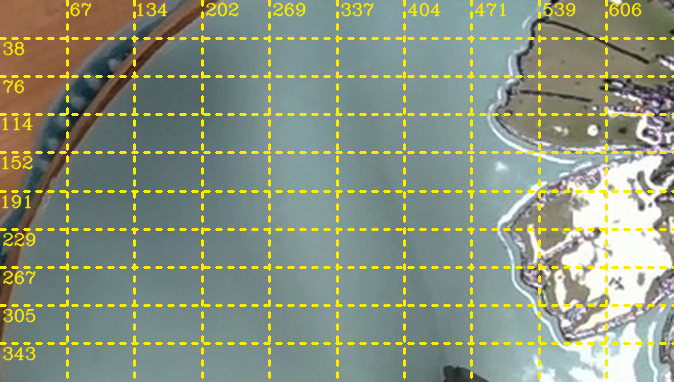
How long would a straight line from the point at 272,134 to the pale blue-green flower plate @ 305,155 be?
~0.7 centimetres

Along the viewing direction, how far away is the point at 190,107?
~13.5 centimetres

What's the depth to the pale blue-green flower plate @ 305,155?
~14.3 centimetres

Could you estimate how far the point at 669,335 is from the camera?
~15.2 centimetres

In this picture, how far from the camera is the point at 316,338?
~15.1 centimetres

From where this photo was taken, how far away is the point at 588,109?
~14.5 centimetres

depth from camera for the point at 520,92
~14.4 centimetres

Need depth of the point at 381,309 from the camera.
~15.1 centimetres

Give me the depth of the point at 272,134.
~14.1 centimetres

